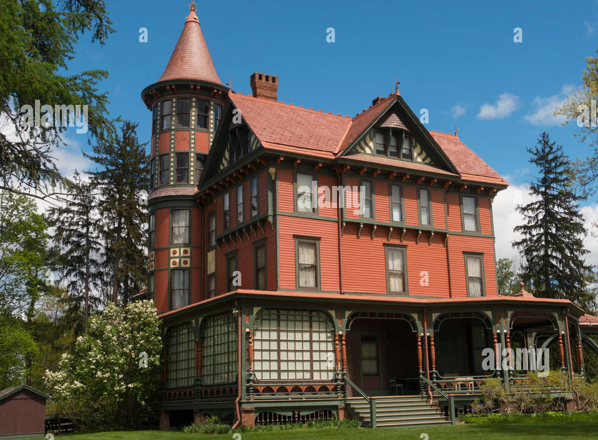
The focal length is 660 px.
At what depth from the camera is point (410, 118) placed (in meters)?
31.7

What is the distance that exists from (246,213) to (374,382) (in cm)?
948

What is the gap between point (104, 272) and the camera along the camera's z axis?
48470 mm

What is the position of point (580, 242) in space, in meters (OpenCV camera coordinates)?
(20.74, 1.65, 47.55)

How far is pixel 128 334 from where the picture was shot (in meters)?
29.3

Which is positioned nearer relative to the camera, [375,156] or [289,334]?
[289,334]

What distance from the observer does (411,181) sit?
3126cm

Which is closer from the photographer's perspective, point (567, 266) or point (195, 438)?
point (195, 438)

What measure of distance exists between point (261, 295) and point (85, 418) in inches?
448

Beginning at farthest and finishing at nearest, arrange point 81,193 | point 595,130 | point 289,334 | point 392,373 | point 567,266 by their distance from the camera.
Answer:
1. point 567,266
2. point 392,373
3. point 289,334
4. point 595,130
5. point 81,193

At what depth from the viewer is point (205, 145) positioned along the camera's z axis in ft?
115

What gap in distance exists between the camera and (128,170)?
4786 cm

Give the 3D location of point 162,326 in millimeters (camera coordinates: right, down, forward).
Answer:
(-6288, 4905, 30689)

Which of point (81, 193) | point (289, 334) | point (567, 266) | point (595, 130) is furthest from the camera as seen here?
point (567, 266)

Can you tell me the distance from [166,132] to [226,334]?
1374 cm

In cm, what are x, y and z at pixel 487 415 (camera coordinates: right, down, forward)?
(698, 724, 2400)

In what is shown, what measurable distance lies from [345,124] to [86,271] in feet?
81.7

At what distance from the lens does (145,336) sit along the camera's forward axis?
29395 millimetres

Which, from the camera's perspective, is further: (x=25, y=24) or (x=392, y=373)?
(x=392, y=373)

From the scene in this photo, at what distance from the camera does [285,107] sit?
32.4 m

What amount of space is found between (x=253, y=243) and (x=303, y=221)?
2.59 meters

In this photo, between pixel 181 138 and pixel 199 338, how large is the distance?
12.1m

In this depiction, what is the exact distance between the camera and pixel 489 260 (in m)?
33.0
